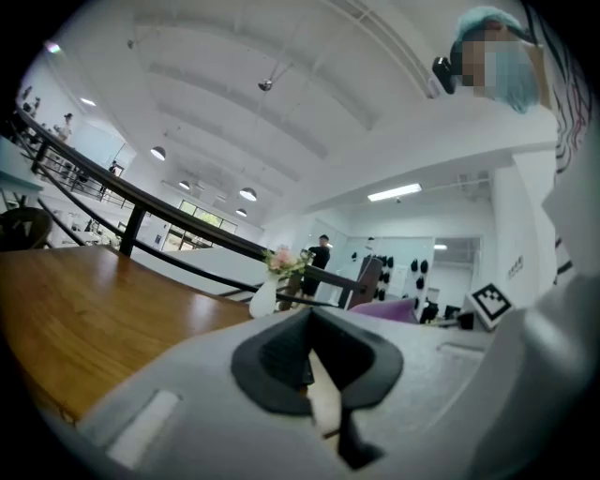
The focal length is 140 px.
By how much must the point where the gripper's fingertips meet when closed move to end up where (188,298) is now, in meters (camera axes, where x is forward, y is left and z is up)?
(0.352, 0.489, -0.193)

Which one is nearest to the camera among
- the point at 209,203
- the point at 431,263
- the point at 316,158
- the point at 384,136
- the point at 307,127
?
the point at 384,136

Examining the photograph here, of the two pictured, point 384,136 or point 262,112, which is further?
point 262,112

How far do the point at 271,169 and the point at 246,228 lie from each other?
314.4cm

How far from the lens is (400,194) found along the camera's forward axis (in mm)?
2632

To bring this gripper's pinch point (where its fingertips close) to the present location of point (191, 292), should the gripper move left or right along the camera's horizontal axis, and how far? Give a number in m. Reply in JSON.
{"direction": "left", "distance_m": 0.532}

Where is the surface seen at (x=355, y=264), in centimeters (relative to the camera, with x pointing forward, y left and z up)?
(408.1, -150.7, -77.8)

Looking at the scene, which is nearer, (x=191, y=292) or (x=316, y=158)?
(x=191, y=292)

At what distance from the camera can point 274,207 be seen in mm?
6137

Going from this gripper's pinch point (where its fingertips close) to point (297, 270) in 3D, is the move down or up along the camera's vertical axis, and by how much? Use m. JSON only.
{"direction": "down", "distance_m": 0.081}

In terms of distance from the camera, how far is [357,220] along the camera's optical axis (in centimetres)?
463.2

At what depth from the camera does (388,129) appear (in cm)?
173.3

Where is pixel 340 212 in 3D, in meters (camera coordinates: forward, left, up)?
(4.745, -1.212, 0.917)

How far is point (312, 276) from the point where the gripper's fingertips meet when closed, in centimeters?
82.9

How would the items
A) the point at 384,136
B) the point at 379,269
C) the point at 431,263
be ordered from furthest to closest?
the point at 431,263, the point at 384,136, the point at 379,269

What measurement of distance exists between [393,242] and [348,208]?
2.091 metres

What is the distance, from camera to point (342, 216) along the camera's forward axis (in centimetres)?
477.0

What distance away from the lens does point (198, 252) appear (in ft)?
6.209

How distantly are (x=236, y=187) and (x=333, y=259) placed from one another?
5.105 m

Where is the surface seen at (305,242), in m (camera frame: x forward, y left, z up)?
(3.977, 0.009, -0.096)

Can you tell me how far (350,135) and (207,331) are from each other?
3750mm

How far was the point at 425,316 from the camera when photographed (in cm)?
233.5

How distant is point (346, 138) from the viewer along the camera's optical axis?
2.802 meters

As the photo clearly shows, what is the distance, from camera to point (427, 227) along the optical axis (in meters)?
2.688

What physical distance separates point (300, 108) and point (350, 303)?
143.10 inches

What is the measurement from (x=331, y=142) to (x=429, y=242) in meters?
3.292

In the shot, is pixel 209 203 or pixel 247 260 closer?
pixel 247 260
